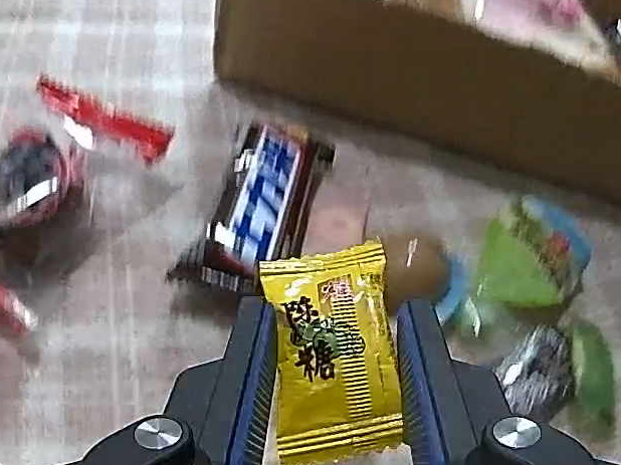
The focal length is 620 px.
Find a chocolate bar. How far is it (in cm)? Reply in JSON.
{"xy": [264, 198], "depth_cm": 19.8}
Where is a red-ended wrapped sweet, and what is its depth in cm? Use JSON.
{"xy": [18, 188], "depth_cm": 17.0}
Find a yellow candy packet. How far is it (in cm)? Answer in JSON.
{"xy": [335, 359], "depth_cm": 11.7}
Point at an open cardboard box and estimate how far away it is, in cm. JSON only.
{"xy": [450, 97], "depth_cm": 23.9}
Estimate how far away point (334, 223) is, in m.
0.215
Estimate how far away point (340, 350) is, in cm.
11.8
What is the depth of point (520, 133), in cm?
24.4
